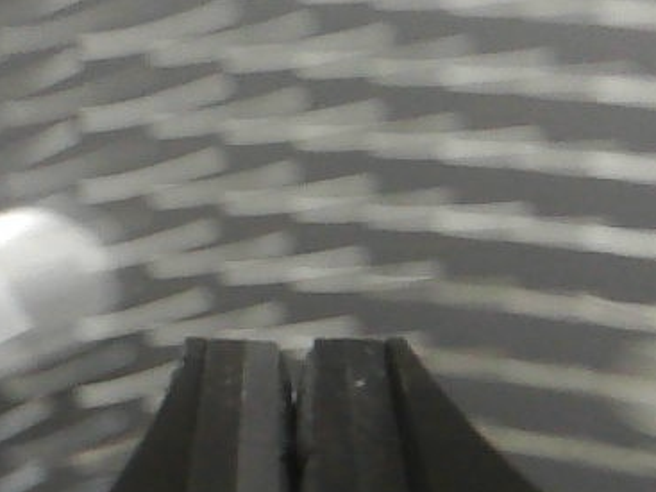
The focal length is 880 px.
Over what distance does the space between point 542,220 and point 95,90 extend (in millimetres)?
104

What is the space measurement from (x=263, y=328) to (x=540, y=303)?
6.2 cm

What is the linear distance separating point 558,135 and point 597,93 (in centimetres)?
1.2

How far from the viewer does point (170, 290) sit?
0.687 ft

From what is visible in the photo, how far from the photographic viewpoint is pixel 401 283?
0.198 m

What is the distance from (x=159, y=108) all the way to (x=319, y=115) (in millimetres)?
37

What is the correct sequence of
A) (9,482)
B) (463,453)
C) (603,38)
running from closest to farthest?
(463,453) < (603,38) < (9,482)

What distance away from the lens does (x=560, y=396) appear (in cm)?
19.9

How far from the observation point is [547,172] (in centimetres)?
19.1

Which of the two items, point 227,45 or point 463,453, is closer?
point 463,453

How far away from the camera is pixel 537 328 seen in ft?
0.640

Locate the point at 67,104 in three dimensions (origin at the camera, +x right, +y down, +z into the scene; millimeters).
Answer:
(-61, -33, 203)

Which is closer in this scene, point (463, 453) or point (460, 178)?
point (463, 453)

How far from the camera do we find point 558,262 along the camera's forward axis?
192 mm

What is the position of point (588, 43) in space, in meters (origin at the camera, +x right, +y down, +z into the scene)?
(0.055, -0.043, 0.188)

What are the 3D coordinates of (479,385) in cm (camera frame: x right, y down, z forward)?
(3.4, 3.1, 20.1)

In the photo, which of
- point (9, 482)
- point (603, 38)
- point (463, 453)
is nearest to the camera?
point (463, 453)

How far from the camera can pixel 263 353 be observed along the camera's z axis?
0.353 feet

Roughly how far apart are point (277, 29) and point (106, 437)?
10.7cm

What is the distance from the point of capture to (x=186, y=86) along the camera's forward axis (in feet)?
0.649

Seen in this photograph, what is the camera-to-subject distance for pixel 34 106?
0.668 ft

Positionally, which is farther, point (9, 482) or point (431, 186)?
point (9, 482)

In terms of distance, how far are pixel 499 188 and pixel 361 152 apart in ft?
0.100
